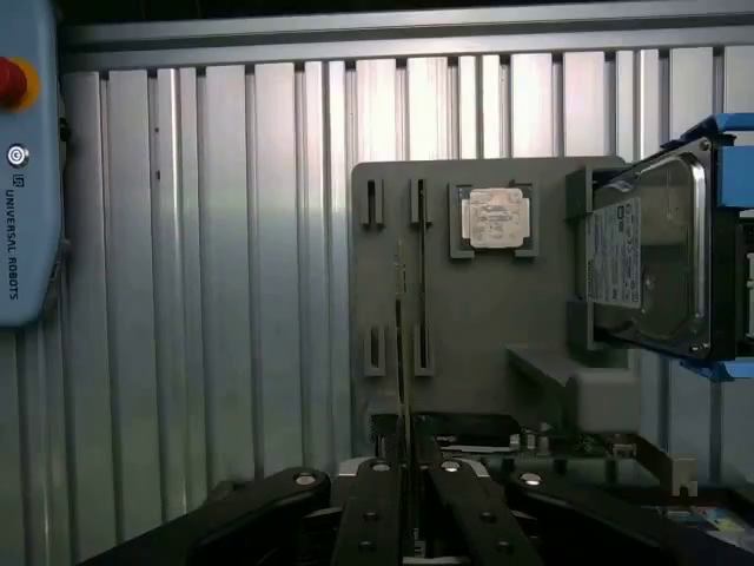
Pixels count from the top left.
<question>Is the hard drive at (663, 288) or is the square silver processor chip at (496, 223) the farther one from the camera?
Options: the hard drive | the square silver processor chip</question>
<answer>the square silver processor chip</answer>
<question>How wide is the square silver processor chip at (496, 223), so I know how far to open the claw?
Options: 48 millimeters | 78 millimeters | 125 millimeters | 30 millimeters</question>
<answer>48 millimeters</answer>
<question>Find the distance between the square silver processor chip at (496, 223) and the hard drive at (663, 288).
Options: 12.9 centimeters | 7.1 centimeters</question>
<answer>12.9 centimeters</answer>
